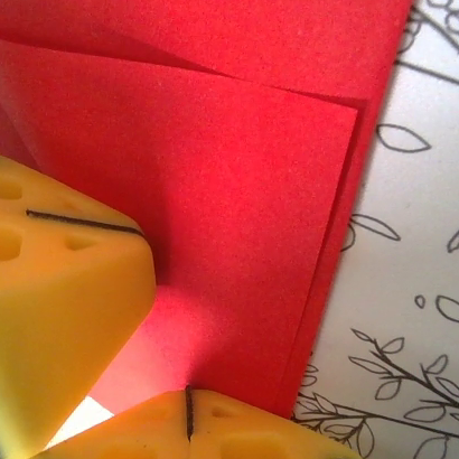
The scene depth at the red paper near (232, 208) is 0.070 meters.
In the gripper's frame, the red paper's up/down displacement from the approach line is 0.047 meters up.
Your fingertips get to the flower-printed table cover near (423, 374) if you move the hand 0.033 meters right, 0.029 meters up and 0.021 meters back.
